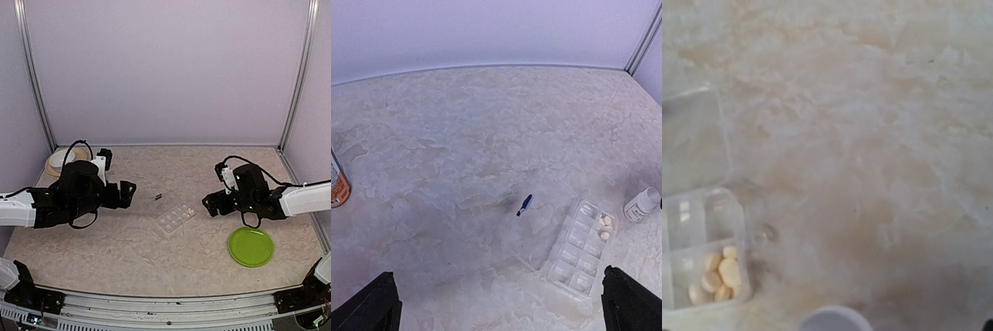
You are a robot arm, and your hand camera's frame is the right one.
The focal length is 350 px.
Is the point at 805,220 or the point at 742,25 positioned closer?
the point at 805,220

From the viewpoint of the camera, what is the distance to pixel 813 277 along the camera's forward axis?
0.185 m

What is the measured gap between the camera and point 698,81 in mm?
256

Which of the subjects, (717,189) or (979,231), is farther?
(717,189)

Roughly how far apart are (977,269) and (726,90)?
204mm

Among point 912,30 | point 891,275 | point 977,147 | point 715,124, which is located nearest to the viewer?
point 891,275

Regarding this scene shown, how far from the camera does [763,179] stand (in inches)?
8.42

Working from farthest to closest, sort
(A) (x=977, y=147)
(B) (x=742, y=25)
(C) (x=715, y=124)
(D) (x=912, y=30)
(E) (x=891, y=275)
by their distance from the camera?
(B) (x=742, y=25)
(D) (x=912, y=30)
(C) (x=715, y=124)
(A) (x=977, y=147)
(E) (x=891, y=275)

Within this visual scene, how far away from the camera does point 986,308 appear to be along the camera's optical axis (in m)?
0.167

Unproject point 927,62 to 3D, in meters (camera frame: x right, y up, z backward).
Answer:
(0.072, 0.074, -0.242)

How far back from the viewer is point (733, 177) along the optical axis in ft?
0.710

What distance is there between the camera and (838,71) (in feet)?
0.807

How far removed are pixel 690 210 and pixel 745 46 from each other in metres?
0.137

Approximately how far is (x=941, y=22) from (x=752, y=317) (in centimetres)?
24.8

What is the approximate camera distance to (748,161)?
8.68 inches

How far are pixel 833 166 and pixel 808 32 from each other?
0.394 feet

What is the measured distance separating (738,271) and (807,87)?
13.1 centimetres

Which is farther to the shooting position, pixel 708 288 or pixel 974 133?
pixel 974 133

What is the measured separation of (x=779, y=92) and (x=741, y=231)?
0.100 meters

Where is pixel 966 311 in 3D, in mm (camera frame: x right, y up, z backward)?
(72, -76, -168)

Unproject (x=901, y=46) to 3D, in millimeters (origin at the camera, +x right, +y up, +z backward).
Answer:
(55, 88, -251)

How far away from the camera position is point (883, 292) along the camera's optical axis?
0.582 feet

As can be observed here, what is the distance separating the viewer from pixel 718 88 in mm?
251
